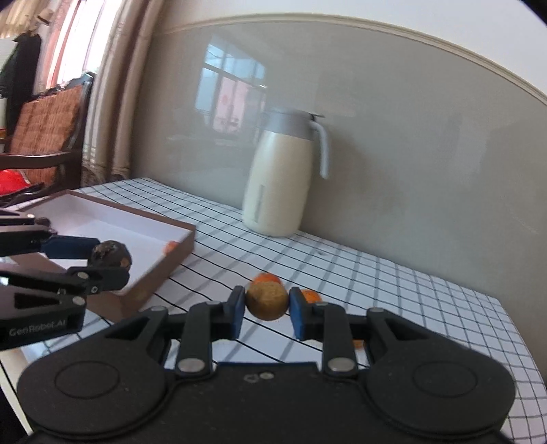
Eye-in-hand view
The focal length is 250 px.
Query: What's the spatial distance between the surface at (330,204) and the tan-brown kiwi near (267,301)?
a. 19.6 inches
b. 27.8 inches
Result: a
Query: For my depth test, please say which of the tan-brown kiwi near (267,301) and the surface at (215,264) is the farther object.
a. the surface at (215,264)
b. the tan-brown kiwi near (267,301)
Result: a
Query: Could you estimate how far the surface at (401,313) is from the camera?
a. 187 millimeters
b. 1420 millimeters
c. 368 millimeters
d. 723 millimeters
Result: c
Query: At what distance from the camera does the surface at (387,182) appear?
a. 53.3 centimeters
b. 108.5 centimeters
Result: a
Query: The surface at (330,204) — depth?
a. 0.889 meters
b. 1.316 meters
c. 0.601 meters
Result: c
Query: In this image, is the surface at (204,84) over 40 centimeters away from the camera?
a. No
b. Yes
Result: b
